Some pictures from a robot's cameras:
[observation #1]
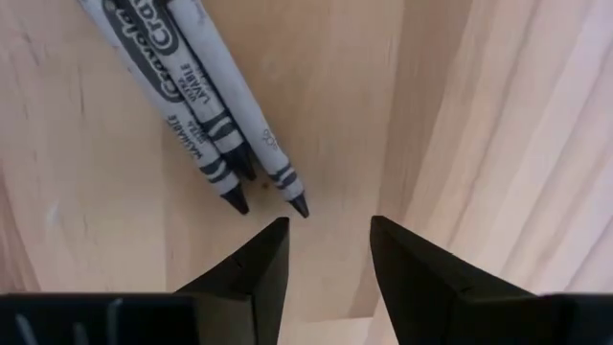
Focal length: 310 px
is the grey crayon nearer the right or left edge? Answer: left
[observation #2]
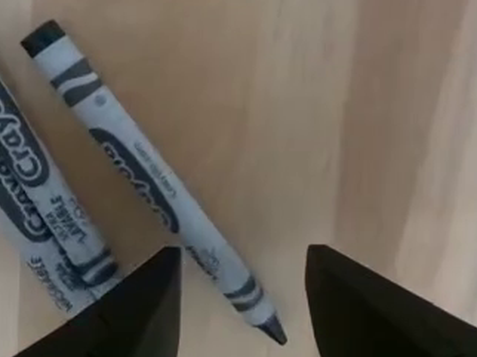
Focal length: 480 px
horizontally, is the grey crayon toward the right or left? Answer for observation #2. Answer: left
